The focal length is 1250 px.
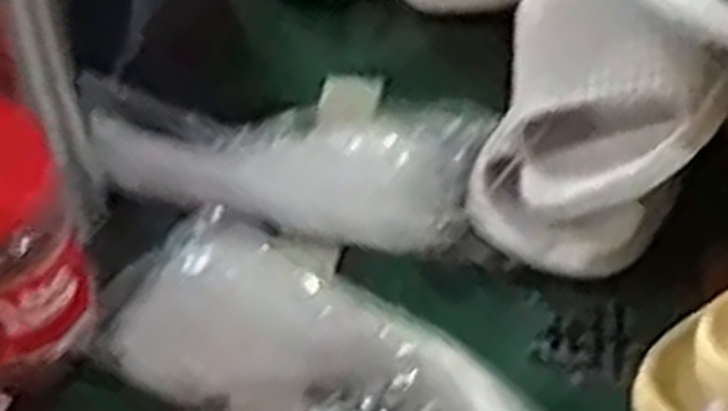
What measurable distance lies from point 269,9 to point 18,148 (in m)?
0.383

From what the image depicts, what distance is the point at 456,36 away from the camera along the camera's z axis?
0.870 meters

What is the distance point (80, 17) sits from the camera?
0.823m

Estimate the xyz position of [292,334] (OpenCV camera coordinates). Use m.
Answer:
(-0.037, 0.066, 0.643)

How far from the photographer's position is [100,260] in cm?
74.2

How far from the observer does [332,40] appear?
93.0cm

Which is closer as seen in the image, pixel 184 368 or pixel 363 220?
pixel 184 368

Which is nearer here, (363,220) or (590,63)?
(590,63)

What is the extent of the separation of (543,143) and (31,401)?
29.9 cm

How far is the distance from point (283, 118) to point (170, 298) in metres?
0.175

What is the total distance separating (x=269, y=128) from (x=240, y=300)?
15.6 centimetres

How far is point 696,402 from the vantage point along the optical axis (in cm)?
59.9

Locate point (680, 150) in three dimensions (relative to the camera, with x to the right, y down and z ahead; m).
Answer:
(0.152, -0.026, 0.608)

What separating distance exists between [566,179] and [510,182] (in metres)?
0.035

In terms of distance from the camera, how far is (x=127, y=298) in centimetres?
66.3

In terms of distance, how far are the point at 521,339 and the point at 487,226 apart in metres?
0.063

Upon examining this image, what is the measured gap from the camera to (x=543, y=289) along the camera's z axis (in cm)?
69.6

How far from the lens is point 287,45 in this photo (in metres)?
0.942

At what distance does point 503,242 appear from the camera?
0.676 metres

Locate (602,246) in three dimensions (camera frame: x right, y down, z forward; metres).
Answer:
(0.129, 0.022, 0.684)
